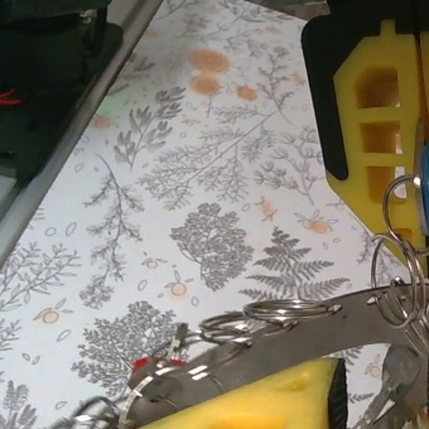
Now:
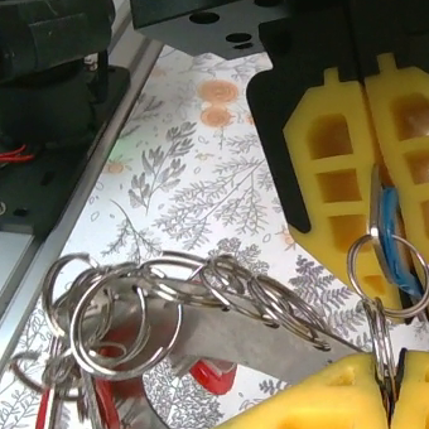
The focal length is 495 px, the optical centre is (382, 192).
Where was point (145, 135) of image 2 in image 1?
[134, 94]
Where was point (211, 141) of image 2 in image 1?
[198, 109]
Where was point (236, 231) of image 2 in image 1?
[217, 197]
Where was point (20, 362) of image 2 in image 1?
out of view
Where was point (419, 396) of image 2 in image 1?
on the gripper
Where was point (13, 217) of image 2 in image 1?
out of view
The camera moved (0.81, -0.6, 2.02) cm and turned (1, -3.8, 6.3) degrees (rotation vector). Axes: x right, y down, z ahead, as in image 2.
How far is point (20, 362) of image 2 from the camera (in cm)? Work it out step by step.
In image 1: out of view, so can't triangulate
Estimated depth ≈ 27.5 cm
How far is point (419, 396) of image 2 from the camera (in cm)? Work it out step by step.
In image 1: it moves with the camera, so can't triangulate
Estimated depth ≈ 7.4 cm
